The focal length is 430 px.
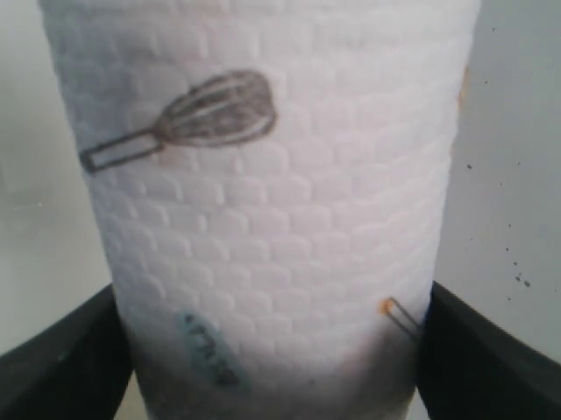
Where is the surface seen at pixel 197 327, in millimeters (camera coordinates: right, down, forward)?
(-14, 23, 73)

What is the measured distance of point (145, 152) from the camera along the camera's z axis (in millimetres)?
62

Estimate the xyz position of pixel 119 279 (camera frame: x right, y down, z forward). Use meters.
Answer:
(-0.029, 0.016, 0.079)

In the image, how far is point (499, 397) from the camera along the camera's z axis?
7.2cm

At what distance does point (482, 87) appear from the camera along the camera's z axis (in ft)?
1.23

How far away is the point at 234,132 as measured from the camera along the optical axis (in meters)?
0.06

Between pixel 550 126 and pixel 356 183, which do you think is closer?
pixel 356 183

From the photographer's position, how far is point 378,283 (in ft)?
0.25

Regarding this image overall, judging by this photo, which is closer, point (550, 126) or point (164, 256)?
point (164, 256)

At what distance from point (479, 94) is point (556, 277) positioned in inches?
6.76

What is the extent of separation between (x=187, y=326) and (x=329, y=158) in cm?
3.8

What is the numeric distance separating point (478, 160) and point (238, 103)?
0.38 meters

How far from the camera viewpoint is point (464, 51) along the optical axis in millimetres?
67

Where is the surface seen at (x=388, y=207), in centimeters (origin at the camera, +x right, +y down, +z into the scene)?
(1.7, 0.3, 6.9)

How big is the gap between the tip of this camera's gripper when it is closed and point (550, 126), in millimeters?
329

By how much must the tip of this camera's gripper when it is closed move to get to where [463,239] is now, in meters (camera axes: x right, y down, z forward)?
(0.179, 0.015, 0.301)

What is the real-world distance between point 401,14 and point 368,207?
0.091 ft

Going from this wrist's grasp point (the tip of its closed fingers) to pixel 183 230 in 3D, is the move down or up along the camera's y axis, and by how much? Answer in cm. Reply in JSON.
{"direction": "up", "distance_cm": 2.6}

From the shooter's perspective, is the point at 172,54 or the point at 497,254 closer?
the point at 172,54

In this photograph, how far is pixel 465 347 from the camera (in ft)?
0.26

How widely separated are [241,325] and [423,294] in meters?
0.04

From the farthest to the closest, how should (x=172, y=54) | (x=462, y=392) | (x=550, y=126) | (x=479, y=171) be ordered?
(x=479, y=171), (x=550, y=126), (x=462, y=392), (x=172, y=54)

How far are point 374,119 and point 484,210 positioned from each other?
38.1 cm

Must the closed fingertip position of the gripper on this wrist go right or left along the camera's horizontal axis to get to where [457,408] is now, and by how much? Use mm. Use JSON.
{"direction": "right", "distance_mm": 35}

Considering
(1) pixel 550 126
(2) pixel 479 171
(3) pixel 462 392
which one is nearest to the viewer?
(3) pixel 462 392

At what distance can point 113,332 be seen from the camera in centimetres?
8.9

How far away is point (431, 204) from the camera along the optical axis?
0.08 meters
